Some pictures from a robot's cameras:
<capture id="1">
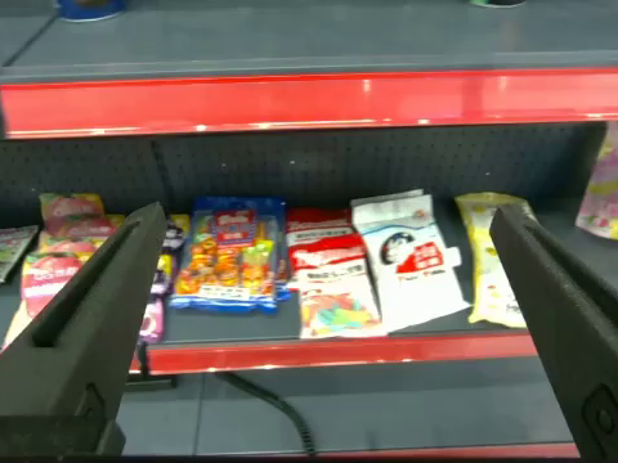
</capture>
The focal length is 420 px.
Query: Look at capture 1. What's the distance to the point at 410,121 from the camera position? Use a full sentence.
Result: Looking through the camera, the point at 410,121 is about 13.2 inches away.
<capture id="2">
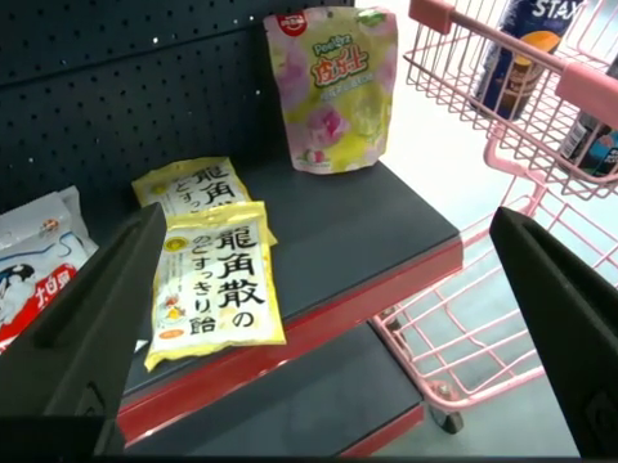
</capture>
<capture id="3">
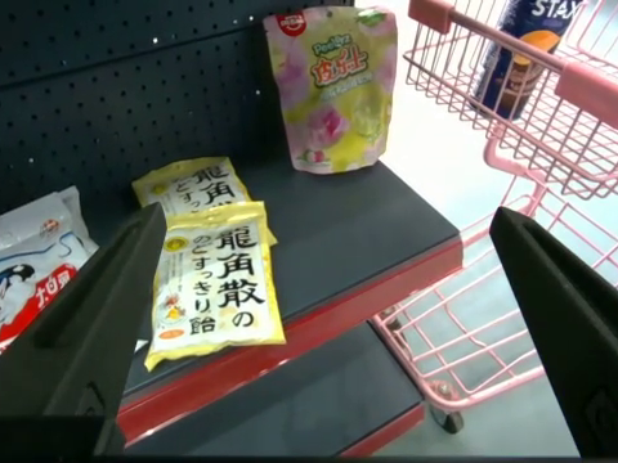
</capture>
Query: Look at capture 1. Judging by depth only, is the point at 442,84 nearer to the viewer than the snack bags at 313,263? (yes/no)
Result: yes
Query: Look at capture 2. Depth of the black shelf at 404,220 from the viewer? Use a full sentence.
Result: From the look of it, the black shelf at 404,220 is 20.9 inches from the camera.
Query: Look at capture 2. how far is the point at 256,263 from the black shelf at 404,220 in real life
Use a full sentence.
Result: The segment joining the black shelf at 404,220 and the point at 256,263 has a length of 7.9 inches.
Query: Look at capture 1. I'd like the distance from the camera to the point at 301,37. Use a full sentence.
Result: Looking through the camera, the point at 301,37 is about 14.4 inches away.
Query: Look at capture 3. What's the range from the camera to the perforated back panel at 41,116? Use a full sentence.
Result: The photo places the perforated back panel at 41,116 at a depth of 18.3 inches.
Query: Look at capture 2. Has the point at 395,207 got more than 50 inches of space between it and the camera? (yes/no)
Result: no
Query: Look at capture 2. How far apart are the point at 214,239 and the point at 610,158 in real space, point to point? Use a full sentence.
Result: The actual distance between the point at 214,239 and the point at 610,158 is close to 16.1 inches.
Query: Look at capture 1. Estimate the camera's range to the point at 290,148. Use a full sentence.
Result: Seen from the camera, the point at 290,148 lies at a depth of 28.7 inches.
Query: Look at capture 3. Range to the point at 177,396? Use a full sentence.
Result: Measured from the camera, the point at 177,396 is 15.4 inches away.
